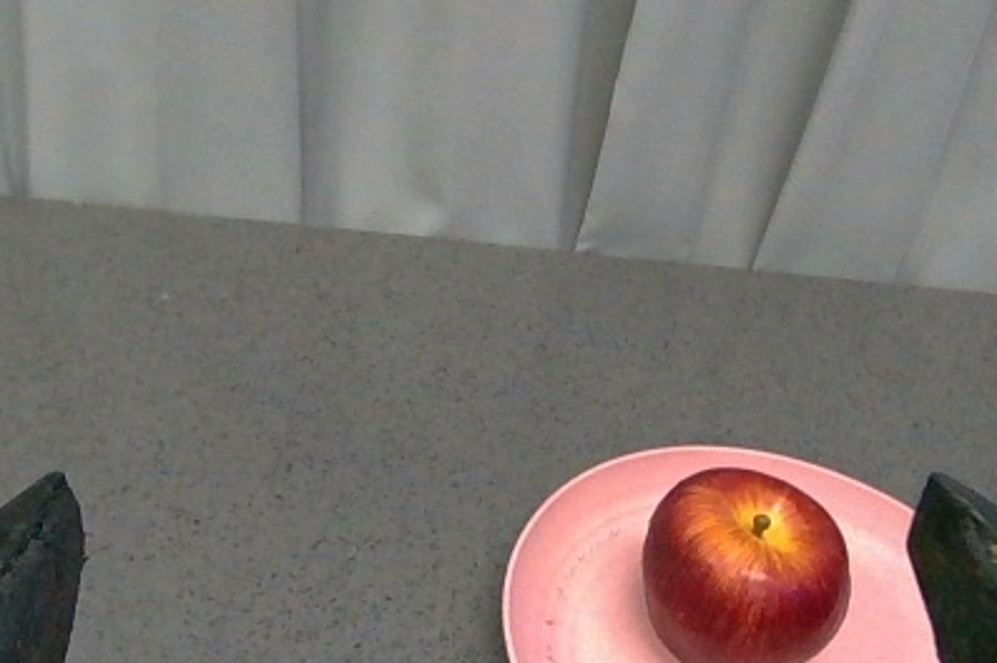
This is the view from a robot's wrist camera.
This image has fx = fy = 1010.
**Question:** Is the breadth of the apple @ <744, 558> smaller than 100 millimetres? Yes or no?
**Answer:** Yes.

